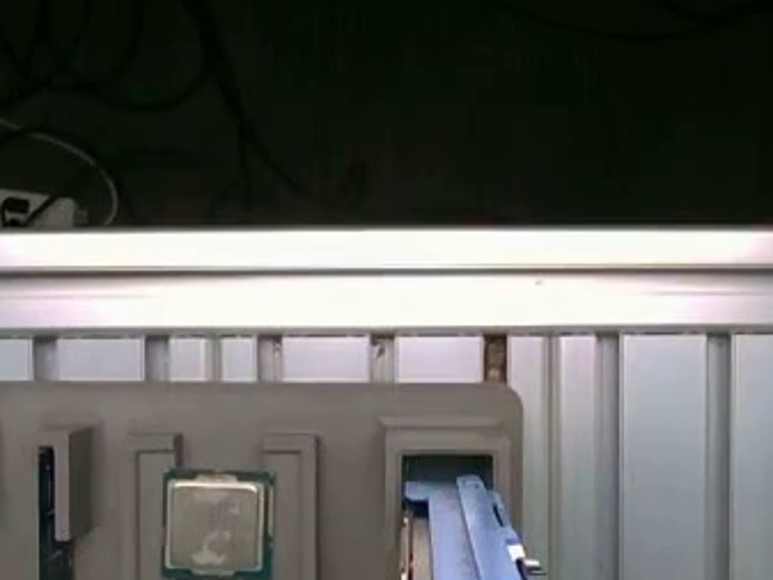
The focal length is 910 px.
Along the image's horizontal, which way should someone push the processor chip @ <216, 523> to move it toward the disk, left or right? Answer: Right.
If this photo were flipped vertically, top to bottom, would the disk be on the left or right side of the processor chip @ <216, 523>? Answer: Right.
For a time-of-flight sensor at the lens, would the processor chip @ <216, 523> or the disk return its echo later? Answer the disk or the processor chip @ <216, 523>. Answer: The processor chip.
